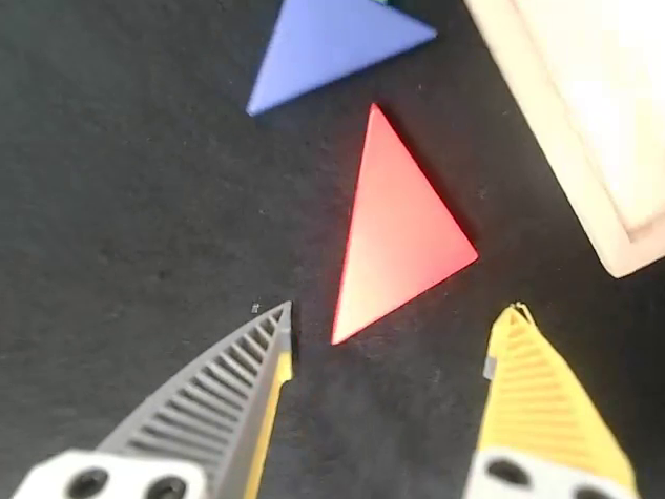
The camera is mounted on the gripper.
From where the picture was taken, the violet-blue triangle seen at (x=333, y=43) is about 5.8 in away.
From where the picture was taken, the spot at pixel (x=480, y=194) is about 6.6 in away.
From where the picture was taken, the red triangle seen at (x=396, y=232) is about 6.9 in away.
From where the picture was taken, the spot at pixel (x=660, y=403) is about 8.0 in away.
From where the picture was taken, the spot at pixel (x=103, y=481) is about 2.8 in away.
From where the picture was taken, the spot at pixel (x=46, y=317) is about 7.7 in away.
